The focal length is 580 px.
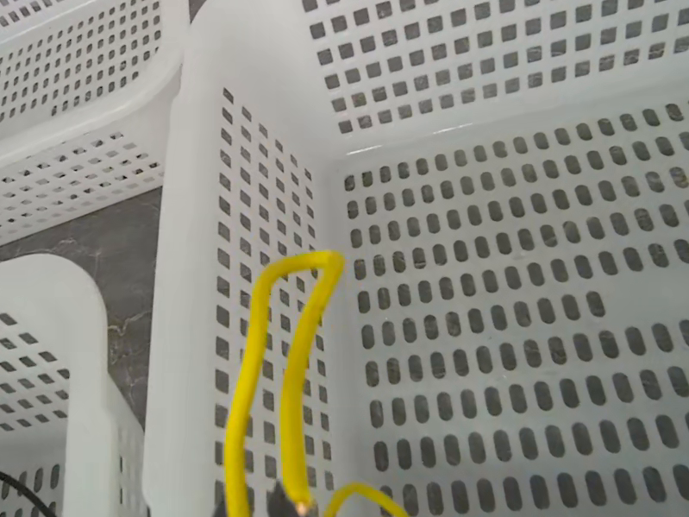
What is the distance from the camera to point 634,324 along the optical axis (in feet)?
0.84

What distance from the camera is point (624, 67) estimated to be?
28.6 centimetres

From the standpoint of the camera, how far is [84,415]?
7.07 inches

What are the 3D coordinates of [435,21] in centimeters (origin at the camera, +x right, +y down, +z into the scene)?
(4.0, -10.3, 26.6)

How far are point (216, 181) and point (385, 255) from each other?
0.336 ft

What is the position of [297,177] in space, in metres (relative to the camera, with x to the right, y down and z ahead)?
(-0.024, -0.038, 0.283)

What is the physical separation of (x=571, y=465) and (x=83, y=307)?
18.7cm

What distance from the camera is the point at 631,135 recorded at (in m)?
0.29

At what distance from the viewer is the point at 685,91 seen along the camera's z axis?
0.946ft

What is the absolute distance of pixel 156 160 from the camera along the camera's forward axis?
0.987ft

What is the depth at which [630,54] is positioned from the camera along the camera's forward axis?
282 millimetres

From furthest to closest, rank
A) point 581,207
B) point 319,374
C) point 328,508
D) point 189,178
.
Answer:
point 581,207
point 319,374
point 328,508
point 189,178

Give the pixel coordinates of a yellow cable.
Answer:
(241, 407)

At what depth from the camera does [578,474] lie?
0.784ft

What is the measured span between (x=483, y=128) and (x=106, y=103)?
18.4 cm

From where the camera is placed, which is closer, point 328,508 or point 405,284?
point 328,508

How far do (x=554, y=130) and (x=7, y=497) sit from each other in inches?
12.51

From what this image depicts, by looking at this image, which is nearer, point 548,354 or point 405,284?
point 548,354
